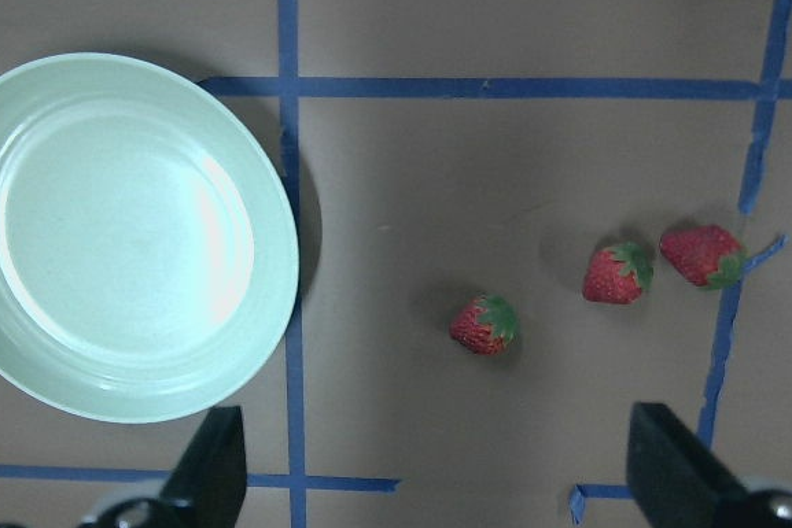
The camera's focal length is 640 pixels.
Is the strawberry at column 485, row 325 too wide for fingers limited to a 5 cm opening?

no

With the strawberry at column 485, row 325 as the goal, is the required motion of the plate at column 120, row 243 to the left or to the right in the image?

right

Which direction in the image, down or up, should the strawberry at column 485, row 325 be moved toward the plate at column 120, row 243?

up

